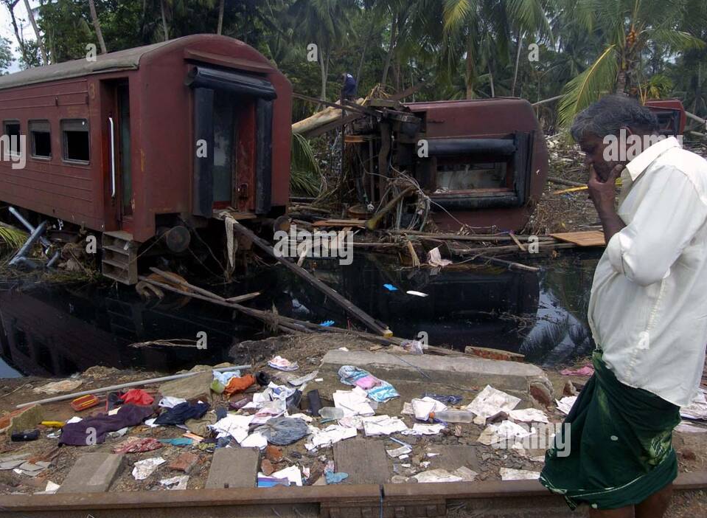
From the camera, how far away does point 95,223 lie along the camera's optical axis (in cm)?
858

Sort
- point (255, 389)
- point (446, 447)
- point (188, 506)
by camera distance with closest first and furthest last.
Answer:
1. point (188, 506)
2. point (446, 447)
3. point (255, 389)

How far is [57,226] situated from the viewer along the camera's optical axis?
37.1 feet

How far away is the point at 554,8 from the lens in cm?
1801

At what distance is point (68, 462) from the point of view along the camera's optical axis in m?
3.49

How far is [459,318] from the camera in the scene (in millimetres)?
8057

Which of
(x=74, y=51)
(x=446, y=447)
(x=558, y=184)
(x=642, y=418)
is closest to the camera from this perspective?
(x=642, y=418)

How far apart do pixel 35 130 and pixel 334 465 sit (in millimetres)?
9351

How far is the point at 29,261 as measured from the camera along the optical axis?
10.2 meters

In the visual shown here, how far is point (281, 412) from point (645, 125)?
283 centimetres

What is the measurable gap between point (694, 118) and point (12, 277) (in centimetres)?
2858

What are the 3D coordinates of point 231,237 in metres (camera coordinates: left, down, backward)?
(1.74, -0.29, -8.49)

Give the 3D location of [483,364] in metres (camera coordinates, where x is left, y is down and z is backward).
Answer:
(-1.00, 0.82, -4.75)

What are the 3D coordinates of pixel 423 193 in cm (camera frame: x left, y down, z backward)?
(-132, -124, -1174)

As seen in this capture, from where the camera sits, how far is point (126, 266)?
8298 millimetres

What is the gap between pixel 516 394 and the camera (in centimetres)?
436

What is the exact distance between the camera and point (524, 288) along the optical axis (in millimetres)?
9595

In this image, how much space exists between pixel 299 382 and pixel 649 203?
10.3ft

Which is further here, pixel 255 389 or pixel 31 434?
pixel 255 389

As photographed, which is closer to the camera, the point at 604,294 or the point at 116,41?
the point at 604,294

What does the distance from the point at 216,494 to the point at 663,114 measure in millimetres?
21304

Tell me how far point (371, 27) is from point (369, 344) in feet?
83.2

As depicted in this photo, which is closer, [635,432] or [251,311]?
[635,432]
